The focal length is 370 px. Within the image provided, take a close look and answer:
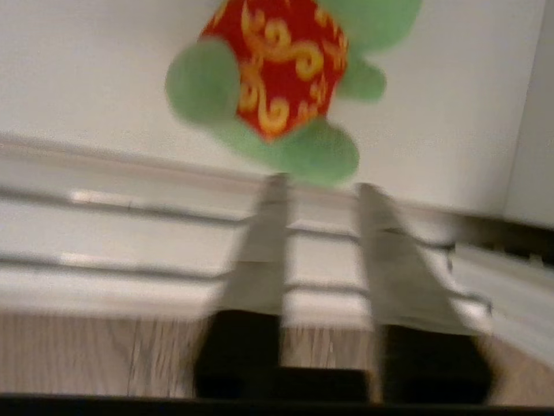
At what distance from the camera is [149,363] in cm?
31.6

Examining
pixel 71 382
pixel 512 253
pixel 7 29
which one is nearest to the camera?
pixel 7 29

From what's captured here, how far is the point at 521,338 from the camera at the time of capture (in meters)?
0.280

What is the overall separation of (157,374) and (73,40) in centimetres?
25.9

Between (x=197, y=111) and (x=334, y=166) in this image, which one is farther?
(x=334, y=166)

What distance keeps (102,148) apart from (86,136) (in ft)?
0.035

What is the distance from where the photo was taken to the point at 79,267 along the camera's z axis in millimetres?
233

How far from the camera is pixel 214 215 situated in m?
0.249

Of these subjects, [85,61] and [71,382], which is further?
[71,382]

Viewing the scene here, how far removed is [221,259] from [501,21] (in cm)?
27.9

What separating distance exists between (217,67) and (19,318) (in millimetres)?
256

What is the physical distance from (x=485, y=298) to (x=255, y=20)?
0.241 m

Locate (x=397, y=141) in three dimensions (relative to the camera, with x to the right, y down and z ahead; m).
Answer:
(0.087, -0.048, 0.268)

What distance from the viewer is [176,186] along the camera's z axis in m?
0.239

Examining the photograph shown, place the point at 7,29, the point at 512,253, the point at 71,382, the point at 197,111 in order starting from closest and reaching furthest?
the point at 197,111
the point at 7,29
the point at 512,253
the point at 71,382

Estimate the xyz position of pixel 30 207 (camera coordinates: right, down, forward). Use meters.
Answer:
(-0.144, 0.000, 0.221)

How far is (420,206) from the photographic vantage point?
0.928 feet

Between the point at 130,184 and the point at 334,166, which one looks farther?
the point at 130,184

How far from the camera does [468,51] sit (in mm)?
275

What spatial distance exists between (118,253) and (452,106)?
25.9 centimetres

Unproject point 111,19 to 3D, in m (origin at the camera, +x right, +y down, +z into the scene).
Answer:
(-0.094, -0.107, 0.213)

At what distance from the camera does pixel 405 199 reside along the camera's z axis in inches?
10.94

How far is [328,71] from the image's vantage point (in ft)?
0.604
